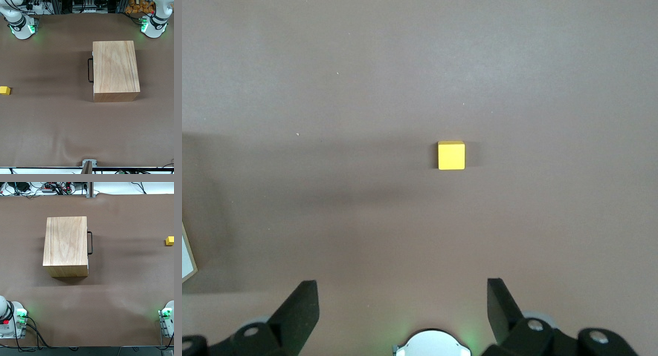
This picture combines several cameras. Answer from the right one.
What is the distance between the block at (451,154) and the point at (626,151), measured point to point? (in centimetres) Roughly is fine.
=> 36 centimetres
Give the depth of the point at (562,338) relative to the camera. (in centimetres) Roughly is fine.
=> 10 centimetres
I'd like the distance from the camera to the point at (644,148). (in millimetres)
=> 575 millimetres
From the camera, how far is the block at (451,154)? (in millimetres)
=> 554 millimetres
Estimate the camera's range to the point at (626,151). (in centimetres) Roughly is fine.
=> 58 centimetres
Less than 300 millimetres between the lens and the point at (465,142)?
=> no
